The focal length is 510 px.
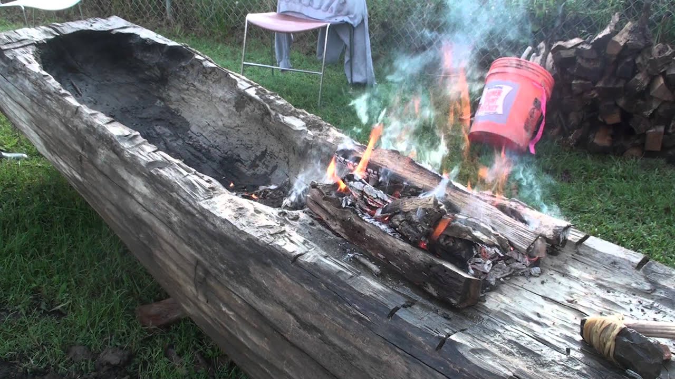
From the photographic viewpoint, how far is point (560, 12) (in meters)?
5.46

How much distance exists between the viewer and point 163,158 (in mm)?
2176

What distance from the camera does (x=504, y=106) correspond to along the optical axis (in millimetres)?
4023

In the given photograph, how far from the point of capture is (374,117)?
4957 mm

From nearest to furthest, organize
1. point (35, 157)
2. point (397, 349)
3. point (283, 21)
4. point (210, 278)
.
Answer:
point (397, 349)
point (210, 278)
point (35, 157)
point (283, 21)

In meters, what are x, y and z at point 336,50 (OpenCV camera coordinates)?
(-0.02, -1.61, 5.91)

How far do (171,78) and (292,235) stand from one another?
2138mm

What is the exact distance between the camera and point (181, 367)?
2.32 metres

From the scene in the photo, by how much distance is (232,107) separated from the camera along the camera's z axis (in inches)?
122

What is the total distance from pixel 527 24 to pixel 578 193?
109 inches

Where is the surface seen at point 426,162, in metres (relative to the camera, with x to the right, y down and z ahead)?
(0.67, -0.20, 3.85)

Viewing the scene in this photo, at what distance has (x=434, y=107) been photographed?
5.16 metres

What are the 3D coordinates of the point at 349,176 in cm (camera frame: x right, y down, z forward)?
(5, -5, 213)

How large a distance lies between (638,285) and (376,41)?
5.37 m

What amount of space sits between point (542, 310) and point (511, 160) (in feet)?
8.66

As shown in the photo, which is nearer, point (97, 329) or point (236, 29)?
point (97, 329)

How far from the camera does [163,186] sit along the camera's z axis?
205 centimetres

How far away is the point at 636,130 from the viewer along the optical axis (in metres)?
4.06

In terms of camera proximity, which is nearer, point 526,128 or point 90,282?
point 90,282

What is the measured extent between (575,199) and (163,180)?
2.85 m

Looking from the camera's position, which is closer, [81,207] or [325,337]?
[325,337]

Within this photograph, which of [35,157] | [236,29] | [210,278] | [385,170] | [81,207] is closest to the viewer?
[210,278]

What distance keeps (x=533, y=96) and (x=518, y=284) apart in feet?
8.73
